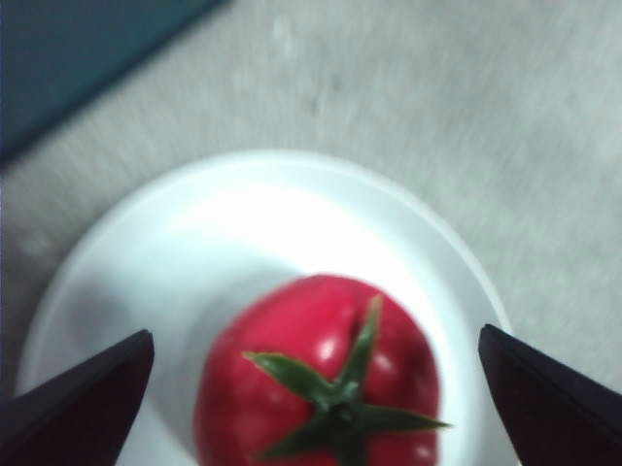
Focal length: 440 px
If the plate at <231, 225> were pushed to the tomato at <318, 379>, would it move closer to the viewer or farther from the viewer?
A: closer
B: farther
A
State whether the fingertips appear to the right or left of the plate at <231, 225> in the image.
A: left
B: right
B
